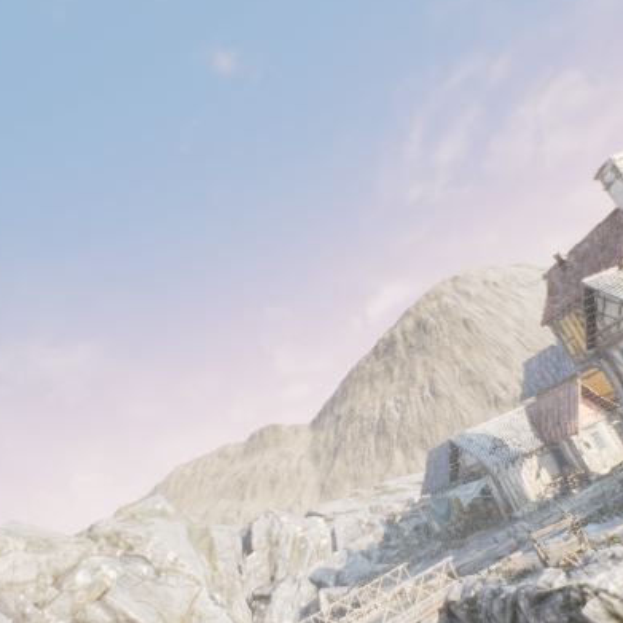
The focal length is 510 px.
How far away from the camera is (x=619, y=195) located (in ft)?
82.1

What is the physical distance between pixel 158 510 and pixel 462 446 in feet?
84.8

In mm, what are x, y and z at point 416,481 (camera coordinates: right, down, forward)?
(12205, 19981, 56206)

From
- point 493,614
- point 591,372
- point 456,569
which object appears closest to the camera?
point 493,614

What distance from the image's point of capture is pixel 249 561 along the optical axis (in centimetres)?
3908

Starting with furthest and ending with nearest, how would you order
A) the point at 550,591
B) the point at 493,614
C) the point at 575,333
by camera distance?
the point at 575,333, the point at 493,614, the point at 550,591

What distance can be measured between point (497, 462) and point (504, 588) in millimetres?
15893

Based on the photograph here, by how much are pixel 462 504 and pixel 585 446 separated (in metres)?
9.48

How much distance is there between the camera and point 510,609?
16.8 metres

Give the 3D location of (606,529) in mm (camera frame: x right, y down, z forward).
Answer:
(12213, 9114, 19584)

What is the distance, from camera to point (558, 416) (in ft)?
112

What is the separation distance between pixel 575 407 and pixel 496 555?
1291 centimetres

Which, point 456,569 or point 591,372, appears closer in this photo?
point 456,569

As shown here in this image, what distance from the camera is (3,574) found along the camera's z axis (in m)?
29.1

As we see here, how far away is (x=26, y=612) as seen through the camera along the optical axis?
28.3 meters

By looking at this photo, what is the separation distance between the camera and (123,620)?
29.9m

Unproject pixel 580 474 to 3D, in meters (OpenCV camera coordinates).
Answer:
(17.60, 10.76, 31.40)

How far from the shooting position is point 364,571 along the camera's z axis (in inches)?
1364

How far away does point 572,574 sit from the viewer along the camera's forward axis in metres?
15.1

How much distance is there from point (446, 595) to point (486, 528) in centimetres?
1357

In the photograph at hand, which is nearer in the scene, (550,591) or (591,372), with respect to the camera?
(550,591)

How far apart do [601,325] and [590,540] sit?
1040 centimetres

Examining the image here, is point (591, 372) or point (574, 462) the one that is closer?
point (574, 462)
